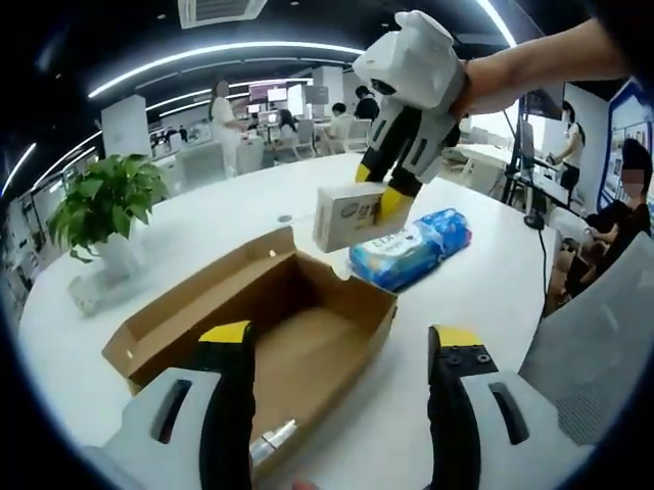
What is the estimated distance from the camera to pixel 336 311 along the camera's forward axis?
30.1 centimetres

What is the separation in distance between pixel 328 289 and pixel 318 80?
7.123 metres

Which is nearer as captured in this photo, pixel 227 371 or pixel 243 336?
pixel 227 371

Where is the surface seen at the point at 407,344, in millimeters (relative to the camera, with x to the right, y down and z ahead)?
(96, 146, 258)

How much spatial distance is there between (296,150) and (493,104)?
3.143 m

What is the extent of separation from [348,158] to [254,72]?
603.5 centimetres

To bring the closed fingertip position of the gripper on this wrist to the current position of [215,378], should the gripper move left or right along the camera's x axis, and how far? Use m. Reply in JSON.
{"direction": "left", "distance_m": 0.042}

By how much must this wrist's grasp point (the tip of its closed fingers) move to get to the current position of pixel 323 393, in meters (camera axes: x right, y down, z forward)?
(-0.012, 0.131, 0.079)

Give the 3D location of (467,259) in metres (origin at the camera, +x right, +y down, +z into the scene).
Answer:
(0.276, 0.048, 0.395)

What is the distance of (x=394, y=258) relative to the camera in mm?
320

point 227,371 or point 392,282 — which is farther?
point 392,282

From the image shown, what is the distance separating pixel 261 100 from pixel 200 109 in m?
3.662

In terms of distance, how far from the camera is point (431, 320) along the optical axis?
286mm

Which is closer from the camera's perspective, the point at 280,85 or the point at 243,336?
the point at 243,336

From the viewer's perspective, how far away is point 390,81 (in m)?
0.117

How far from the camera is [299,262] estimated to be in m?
0.293

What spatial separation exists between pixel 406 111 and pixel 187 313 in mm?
415

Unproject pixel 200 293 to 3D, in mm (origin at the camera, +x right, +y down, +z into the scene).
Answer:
(-238, 99, 318)

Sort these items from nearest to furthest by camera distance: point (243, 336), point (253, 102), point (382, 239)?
point (243, 336)
point (382, 239)
point (253, 102)

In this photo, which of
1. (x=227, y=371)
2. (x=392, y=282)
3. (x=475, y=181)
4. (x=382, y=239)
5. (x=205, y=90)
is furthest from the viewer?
(x=205, y=90)

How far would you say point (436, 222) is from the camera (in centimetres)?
40.6

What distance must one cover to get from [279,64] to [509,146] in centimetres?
609.0

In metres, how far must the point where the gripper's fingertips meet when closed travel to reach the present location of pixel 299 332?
0.182

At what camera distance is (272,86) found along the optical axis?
9.213 feet

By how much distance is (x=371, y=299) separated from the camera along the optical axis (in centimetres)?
24.6

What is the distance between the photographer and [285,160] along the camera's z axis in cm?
289.7

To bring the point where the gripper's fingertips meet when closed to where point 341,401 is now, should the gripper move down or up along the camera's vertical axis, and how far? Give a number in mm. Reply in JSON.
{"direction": "down", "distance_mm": 138}
